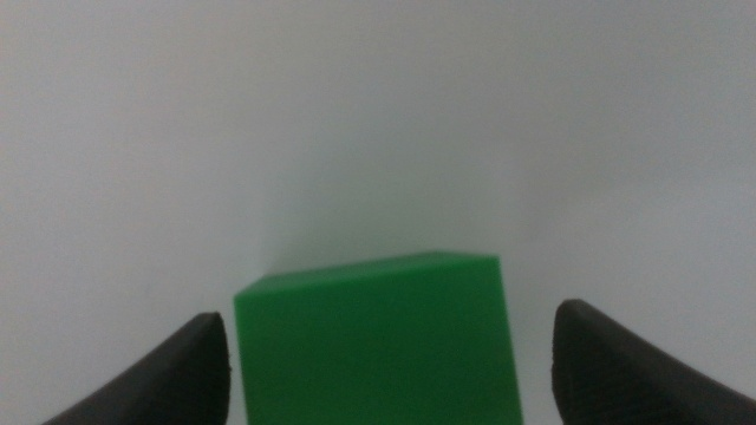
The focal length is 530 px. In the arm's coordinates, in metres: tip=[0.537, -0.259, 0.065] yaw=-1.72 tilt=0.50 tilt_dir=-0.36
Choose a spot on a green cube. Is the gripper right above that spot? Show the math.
Green cube: at (378, 346)
Where the gripper would land: (400, 343)
Error right in the image ≈ -0.006 m
Error up in the image ≈ 0.001 m
Image right, in the arm's axes = (cos(yaw), sin(yaw)) = (cos(-1.72), sin(-1.72)) = (-0.149, -0.989)
Image up, in the arm's axes = (-sin(yaw), cos(yaw)) = (0.989, -0.149)
Move = error right × image right + error up × image up = -0.006 × (-0.149, -0.989) + 0.001 × (0.989, -0.149) = (0.002, 0.006) m
Goal = tip + move = (0.537, -0.259) + (0.002, 0.006) = (0.539, -0.253) m
Length of the move = √(0.002² + 0.006²) = 0.006 m
Lined up (within 0.02 m)? 0.006 < 0.02, so yes
